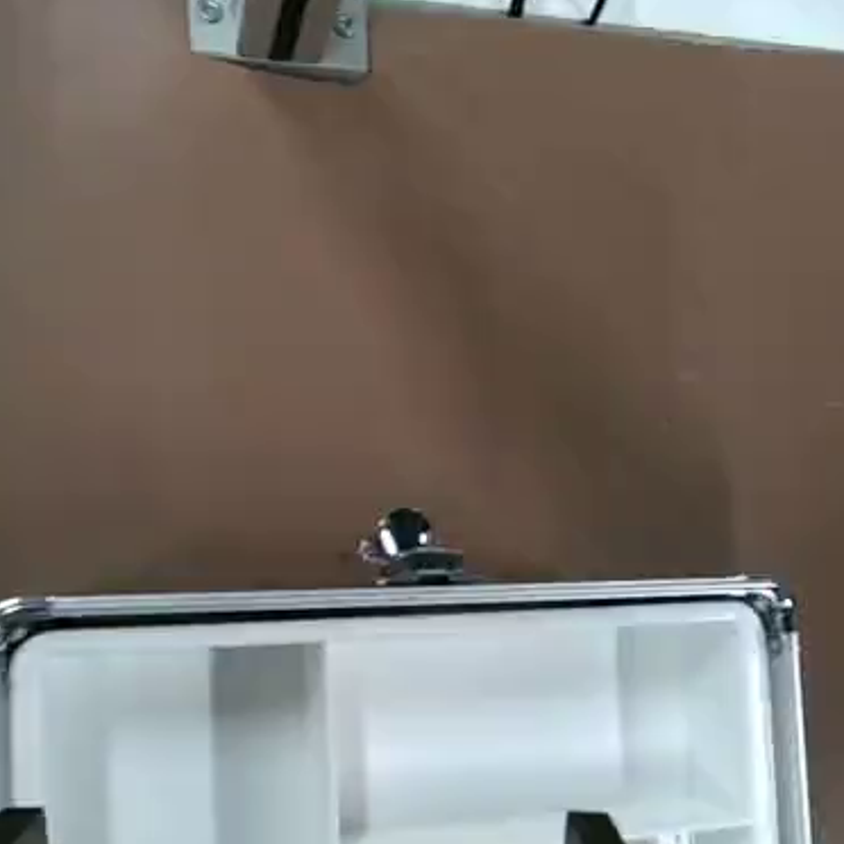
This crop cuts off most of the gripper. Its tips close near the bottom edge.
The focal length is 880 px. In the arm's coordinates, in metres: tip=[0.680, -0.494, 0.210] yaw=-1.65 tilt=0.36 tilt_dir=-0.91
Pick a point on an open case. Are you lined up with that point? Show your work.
Open case: at (536, 591)
Spot straight below the gripper: (231, 742)
Gap right in the image ≈ 0.087 m
Gap up in the image ≈ 0.047 m
Image right, in the arm's axes = (cos(yaw), sin(yaw)) = (cos(-1.65), sin(-1.65)) = (-0.079, -0.997)
Image up, in the arm's axes = (-sin(yaw), cos(yaw)) = (0.997, -0.079)
Move = gap right × image right + gap up × image up = 0.087 × (-0.079, -0.997) + 0.047 × (0.997, -0.079) = (0.040, -0.090) m
New position = tip + move = (0.680, -0.494) + (0.040, -0.090) = (0.720, -0.584) m
Length of the move = √(0.040² + (-0.090)²) = 0.098 m
Lined up (within 0.02 m)? 0.098 ≥ 0.02, so no
